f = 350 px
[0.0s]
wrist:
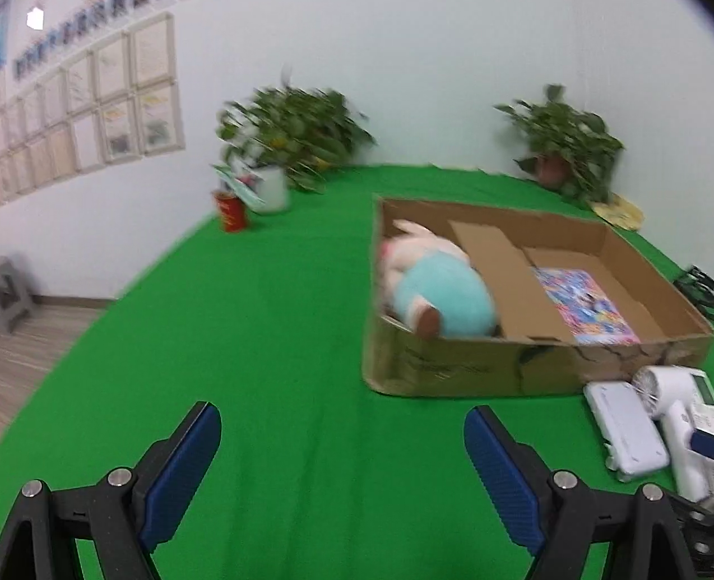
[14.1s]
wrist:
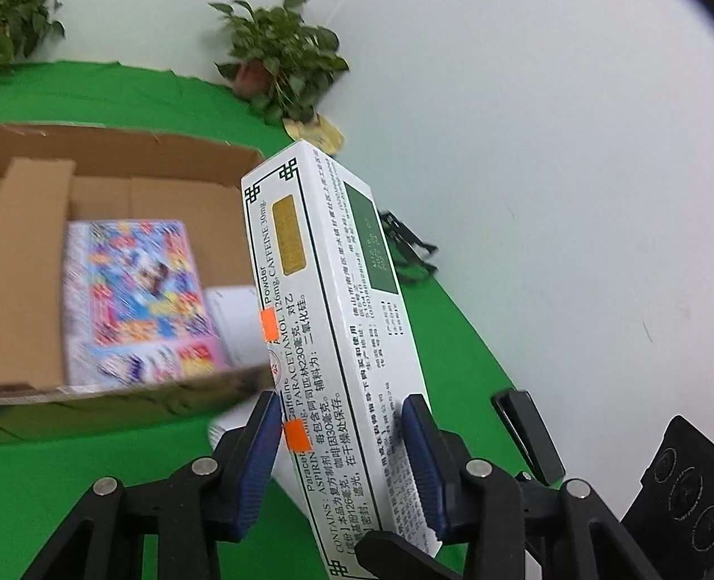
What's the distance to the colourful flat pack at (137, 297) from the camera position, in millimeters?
230 mm.
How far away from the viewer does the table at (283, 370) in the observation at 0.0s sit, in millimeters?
About 329 mm from the camera.
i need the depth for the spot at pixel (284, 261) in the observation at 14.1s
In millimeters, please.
That's 118 mm.
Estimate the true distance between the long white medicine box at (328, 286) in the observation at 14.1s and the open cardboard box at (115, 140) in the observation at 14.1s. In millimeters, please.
That's roughly 416 mm.
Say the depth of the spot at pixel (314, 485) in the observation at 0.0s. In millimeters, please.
That's 225 mm.
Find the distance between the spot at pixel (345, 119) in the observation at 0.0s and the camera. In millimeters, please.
The camera is 1064 mm from the spot at pixel (345, 119) in the observation at 0.0s.
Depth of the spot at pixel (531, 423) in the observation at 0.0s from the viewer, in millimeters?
Roughly 266 mm.
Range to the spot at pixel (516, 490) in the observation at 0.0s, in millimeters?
Depth: 69 mm.
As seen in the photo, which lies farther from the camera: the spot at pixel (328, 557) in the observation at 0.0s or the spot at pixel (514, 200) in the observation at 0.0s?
The more distant is the spot at pixel (514, 200) in the observation at 0.0s.
